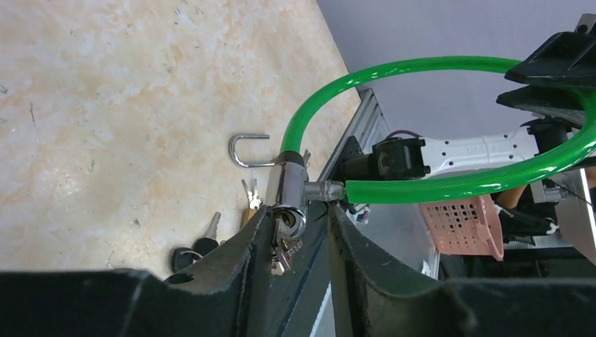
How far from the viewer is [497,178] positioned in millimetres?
159

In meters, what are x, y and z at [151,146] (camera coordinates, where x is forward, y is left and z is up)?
(0.339, 0.147, 0.022)

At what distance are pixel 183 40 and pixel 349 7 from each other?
494 millimetres

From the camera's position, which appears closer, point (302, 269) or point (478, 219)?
point (302, 269)

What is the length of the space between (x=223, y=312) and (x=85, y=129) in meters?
0.287

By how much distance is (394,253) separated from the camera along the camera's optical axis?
77.9 centimetres

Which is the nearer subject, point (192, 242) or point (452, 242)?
point (192, 242)

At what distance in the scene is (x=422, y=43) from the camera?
29.38 inches

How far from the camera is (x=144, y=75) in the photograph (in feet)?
1.136

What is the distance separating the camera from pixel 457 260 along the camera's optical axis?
4.169 meters

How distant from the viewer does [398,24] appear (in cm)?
74.3

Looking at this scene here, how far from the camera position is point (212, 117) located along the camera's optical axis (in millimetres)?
412

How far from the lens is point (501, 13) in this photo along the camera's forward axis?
0.658m

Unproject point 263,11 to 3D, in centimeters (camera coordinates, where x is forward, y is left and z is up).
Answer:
(54.3, 5.5, 25.3)

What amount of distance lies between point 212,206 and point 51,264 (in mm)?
162

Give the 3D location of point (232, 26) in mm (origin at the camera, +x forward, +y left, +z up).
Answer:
(473, 92, 200)

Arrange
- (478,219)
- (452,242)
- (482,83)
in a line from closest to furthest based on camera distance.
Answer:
1. (482,83)
2. (478,219)
3. (452,242)

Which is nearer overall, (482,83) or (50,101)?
(50,101)

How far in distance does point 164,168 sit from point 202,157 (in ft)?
0.171

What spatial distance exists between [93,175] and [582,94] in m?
0.371

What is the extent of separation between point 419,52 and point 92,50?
66.6cm

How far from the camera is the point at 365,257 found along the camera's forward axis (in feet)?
0.291

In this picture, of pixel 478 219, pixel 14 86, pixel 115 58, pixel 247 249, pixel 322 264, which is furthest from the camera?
pixel 478 219
